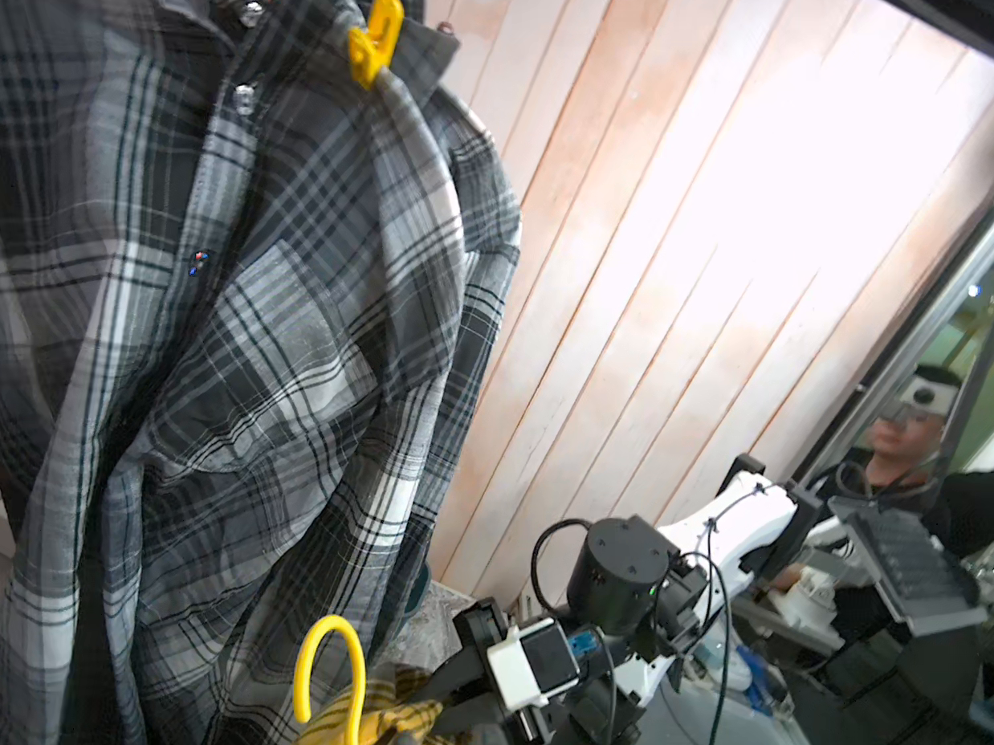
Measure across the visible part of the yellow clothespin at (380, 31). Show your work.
Real size: about 3.8 cm
Opposite edges: (352, 71), (401, 3)
Size in the image = sqrt((401 - 352)^2 + (71 - 3)^2) = 84 px
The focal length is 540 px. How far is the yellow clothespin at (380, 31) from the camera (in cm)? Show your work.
Distance = focal length * real size / size in the image = 540 * 3.8 / 84 = 24.4 cm
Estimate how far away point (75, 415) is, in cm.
26.3
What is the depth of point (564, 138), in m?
0.734
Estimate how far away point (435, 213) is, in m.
0.290
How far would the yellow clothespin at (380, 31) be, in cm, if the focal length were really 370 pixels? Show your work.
Distance = focal length * real size / size in the image = 370 * 3.8 / 84 = 16.7 cm
